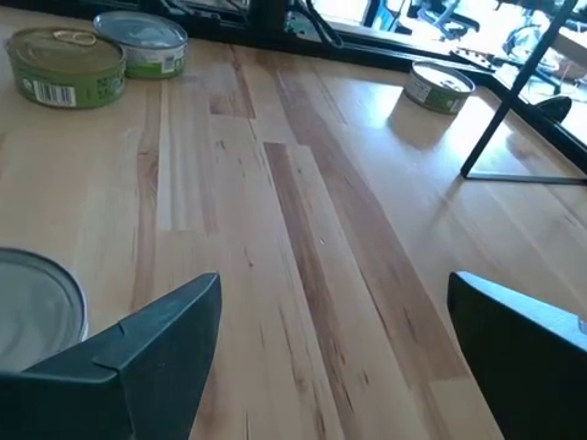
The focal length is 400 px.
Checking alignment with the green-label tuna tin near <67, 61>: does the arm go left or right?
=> left
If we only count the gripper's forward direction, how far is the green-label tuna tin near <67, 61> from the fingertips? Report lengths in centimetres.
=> 24
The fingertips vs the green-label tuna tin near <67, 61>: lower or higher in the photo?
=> lower
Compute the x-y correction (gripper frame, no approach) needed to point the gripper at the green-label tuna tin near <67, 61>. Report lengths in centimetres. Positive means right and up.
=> -20, 6
